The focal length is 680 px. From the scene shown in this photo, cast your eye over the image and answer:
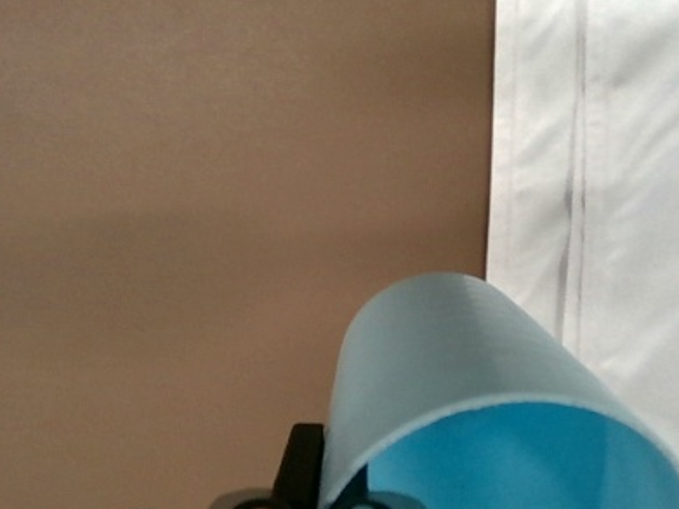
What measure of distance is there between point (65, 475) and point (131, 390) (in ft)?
0.231

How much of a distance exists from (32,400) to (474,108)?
0.294 m

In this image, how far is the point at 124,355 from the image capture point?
1.250 feet

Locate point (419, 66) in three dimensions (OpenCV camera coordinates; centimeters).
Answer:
(4.0, -9.3, 33.0)

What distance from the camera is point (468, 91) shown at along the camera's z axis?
332 millimetres

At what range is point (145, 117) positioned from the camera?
13.52 inches

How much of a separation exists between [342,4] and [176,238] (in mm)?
148

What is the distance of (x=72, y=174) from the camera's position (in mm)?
354

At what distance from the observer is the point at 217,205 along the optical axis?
1.163ft

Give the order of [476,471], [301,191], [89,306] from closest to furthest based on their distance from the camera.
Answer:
1. [476,471]
2. [301,191]
3. [89,306]

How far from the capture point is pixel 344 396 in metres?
0.162

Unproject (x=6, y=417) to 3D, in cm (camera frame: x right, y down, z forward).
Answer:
(-19.0, 9.3, 39.5)

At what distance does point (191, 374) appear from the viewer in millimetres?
382

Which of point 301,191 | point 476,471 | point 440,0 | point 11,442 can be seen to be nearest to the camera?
point 476,471

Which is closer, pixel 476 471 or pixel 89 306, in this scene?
pixel 476 471

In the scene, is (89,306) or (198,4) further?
(89,306)

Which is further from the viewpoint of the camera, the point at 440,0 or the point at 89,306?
the point at 89,306

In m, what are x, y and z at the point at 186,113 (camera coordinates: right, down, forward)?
(-0.077, -0.071, 0.342)

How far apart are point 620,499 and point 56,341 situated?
1.029 ft

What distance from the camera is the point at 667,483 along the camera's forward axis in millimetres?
142

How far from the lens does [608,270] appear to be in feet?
1.151

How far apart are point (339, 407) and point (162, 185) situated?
22.5cm

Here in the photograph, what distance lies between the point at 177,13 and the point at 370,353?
229 mm
